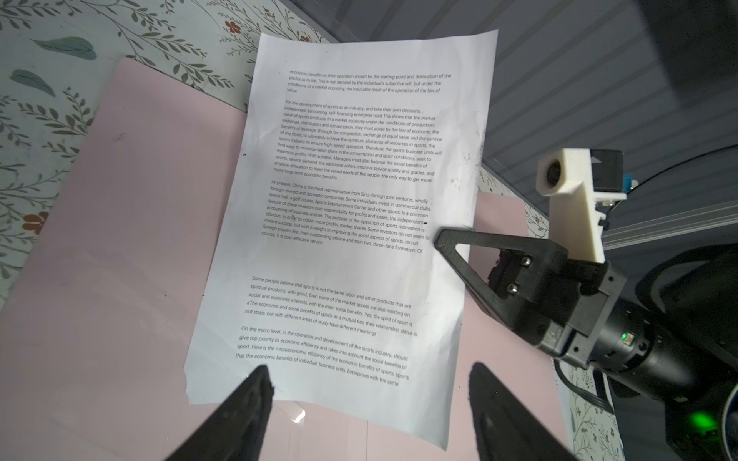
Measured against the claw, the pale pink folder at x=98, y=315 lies left.
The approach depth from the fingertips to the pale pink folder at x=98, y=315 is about 69 mm.
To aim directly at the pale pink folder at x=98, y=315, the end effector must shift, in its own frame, down.
